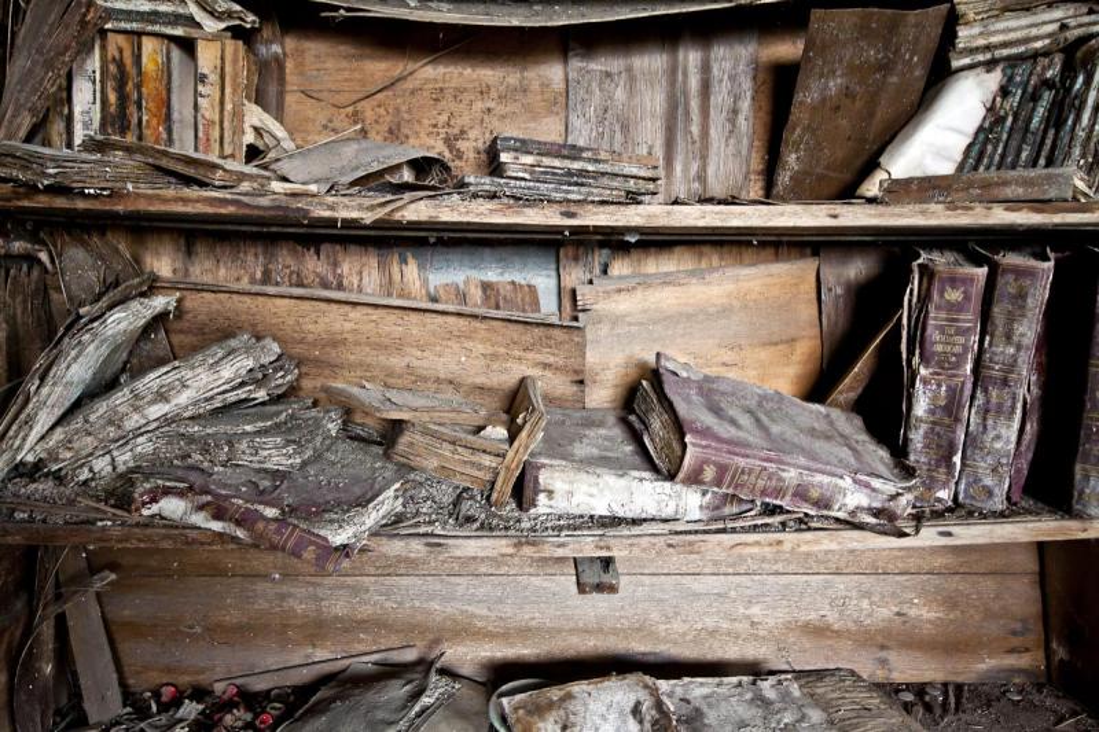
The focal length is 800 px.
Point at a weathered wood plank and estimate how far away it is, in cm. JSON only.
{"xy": [583, 629], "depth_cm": 100.1}
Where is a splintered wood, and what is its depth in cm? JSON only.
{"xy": [388, 341], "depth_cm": 86.1}
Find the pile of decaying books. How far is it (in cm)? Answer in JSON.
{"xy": [566, 172], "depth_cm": 73.3}
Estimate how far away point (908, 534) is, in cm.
73.5
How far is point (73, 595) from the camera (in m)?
0.935
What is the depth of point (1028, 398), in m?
0.761
